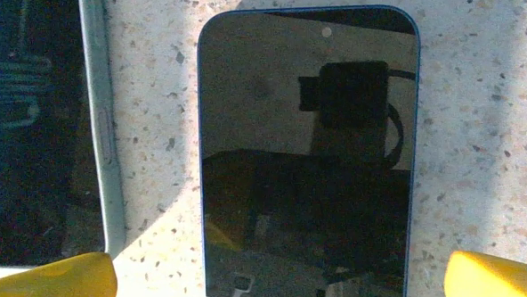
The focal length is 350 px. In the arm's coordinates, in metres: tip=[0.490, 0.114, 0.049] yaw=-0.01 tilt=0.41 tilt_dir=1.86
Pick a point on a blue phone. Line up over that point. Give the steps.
Blue phone: at (309, 173)
Spot straight below the gripper: (289, 234)
Gap right in the picture ~ 0.007 m
Gap up in the picture ~ 0.022 m
Picture right, in the arm's axes = (cos(yaw), sin(yaw)) = (cos(-0.01), sin(-0.01)) = (1.000, -0.010)
Picture up, in the arm's axes = (-sin(yaw), cos(yaw)) = (0.010, 1.000)
Move = gap right * picture right + gap up * picture up = 0.007 * (1.000, -0.010) + 0.022 * (0.010, 1.000) = (0.007, 0.022) m
New position = tip + move = (0.490, 0.114) + (0.007, 0.022) = (0.497, 0.136) m
Distance to move = sqrt(0.007**2 + 0.022**2) = 0.023 m
Lined up already (within 0.02 m)? 0.023 >= 0.02, so no
